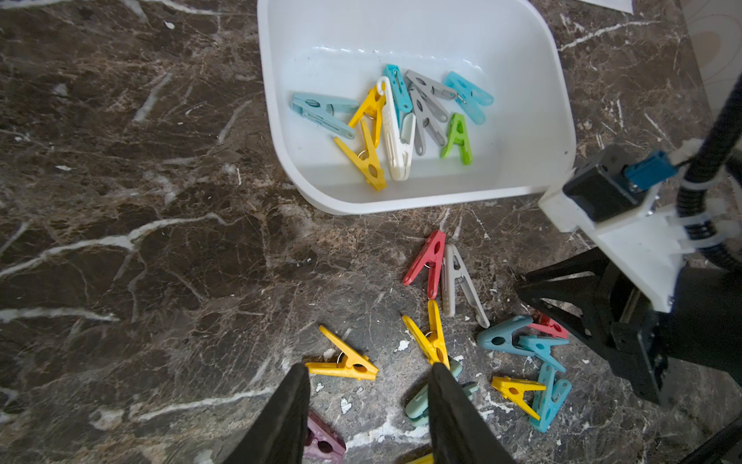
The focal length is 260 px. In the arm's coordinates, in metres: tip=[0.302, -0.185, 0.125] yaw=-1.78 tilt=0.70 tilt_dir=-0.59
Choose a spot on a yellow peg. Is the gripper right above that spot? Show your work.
Yellow peg: at (345, 360)
Spot straight below the gripper: (325, 329)
Gap right in the image ≈ 0.016 m
Gap up in the image ≈ -0.021 m
Image right, in the arm's axes = (cos(yaw), sin(yaw)) = (cos(-1.78), sin(-1.78)) = (-0.208, -0.978)
Image up, in the arm's axes = (-sin(yaw), cos(yaw)) = (0.978, -0.208)
Move = gap right × image right + gap up × image up = 0.016 × (-0.208, -0.978) + (-0.021) × (0.978, -0.208) = (-0.024, -0.011) m
Target = tip + move = (0.302, -0.185) + (-0.024, -0.011) = (0.278, -0.196) m
Length of the move = √((-0.024)² + (-0.011)²) = 0.026 m
Lined up (within 0.02 m)? 0.026 ≥ 0.02, so no
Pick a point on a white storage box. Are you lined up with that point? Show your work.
White storage box: at (267, 80)
Spot straight below the gripper: (325, 329)
Gap right in the image ≈ -0.046 m
Gap up in the image ≈ 0.139 m
Image right, in the arm's axes = (cos(yaw), sin(yaw)) = (cos(-1.78), sin(-1.78)) = (-0.208, -0.978)
Image up, in the arm's axes = (-sin(yaw), cos(yaw)) = (0.978, -0.208)
Move = gap right × image right + gap up × image up = -0.046 × (-0.208, -0.978) + 0.139 × (0.978, -0.208) = (0.146, 0.016) m
Target = tip + move = (0.302, -0.185) + (0.146, 0.016) = (0.448, -0.169) m
Length of the move = √(0.146² + 0.016²) = 0.147 m
Lined up (within 0.02 m)? 0.147 ≥ 0.02, so no
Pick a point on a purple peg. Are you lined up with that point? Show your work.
Purple peg: at (323, 440)
Spot straight below the gripper: (325, 329)
Gap right in the image ≈ 0.001 m
Gap up in the image ≈ -0.070 m
Image right, in the arm's axes = (cos(yaw), sin(yaw)) = (cos(-1.78), sin(-1.78)) = (-0.208, -0.978)
Image up, in the arm's axes = (-sin(yaw), cos(yaw)) = (0.978, -0.208)
Move = gap right × image right + gap up × image up = 0.001 × (-0.208, -0.978) + (-0.070) × (0.978, -0.208) = (-0.069, 0.014) m
Target = tip + move = (0.302, -0.185) + (-0.069, 0.014) = (0.233, -0.171) m
Length of the move = √((-0.069)² + 0.014²) = 0.070 m
Lined up (within 0.02 m)? 0.070 ≥ 0.02, so no
